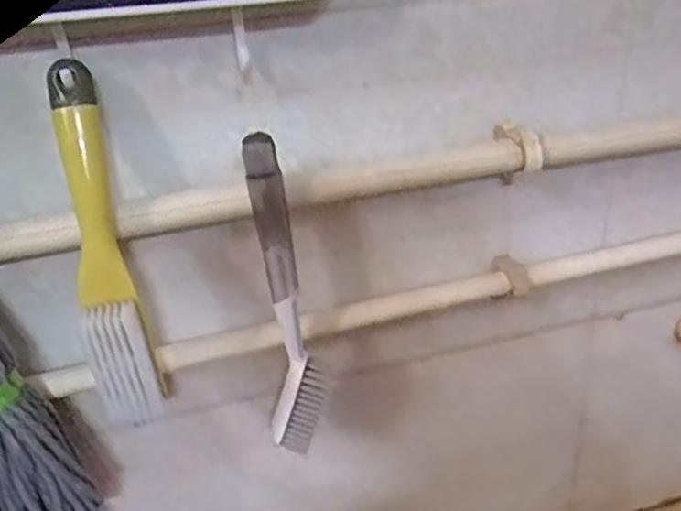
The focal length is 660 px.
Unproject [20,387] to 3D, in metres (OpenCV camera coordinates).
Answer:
(-0.207, 0.086, 0.425)

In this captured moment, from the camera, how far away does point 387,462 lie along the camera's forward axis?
0.637 metres

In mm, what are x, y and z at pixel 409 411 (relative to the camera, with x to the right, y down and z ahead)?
(64, 145, 609)

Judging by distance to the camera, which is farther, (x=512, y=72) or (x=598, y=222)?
(x=598, y=222)

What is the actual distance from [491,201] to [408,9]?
6.79 inches

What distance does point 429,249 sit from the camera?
0.539 metres

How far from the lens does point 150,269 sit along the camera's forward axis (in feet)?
1.572

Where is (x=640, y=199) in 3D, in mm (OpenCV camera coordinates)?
(264, -50, 578)

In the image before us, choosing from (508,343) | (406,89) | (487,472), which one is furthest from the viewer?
(487,472)

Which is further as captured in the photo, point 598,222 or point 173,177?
point 598,222

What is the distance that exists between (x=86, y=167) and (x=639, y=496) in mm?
723

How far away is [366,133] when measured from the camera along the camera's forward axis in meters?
0.480

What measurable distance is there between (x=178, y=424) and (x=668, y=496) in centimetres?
60.1

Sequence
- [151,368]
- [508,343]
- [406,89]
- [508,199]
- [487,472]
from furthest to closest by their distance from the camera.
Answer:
[487,472], [508,343], [508,199], [406,89], [151,368]

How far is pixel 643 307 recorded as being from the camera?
2.101ft

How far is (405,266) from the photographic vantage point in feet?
1.762

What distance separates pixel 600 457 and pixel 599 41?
45.0cm

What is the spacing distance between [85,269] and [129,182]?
7.8 cm

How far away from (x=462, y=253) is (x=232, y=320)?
0.648 feet

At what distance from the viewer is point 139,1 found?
372 millimetres

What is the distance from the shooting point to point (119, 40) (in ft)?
1.328

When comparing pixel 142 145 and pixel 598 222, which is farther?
pixel 598 222

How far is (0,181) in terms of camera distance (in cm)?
42.7
